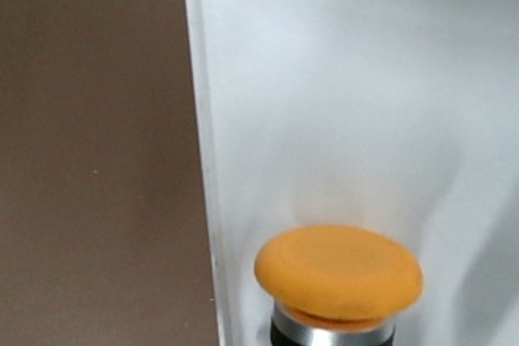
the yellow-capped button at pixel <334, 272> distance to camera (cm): 13.8
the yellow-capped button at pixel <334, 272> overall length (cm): 3.8
